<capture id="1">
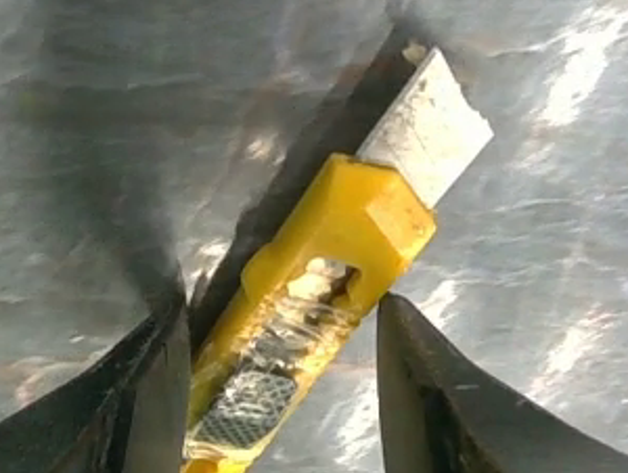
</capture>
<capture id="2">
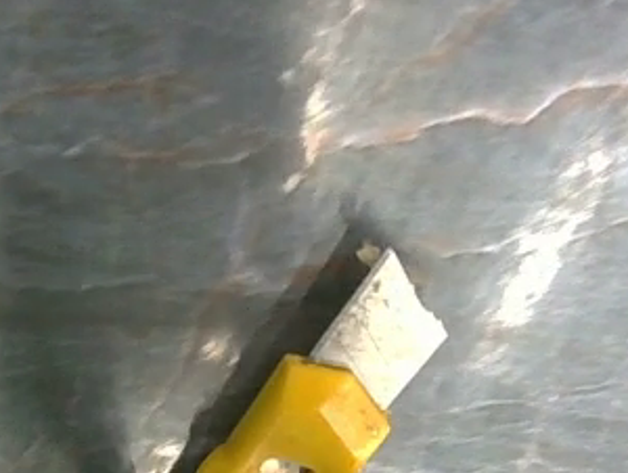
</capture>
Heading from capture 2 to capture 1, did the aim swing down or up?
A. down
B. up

A

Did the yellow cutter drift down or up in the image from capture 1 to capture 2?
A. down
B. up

A

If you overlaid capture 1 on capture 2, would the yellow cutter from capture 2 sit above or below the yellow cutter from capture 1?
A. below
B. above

A

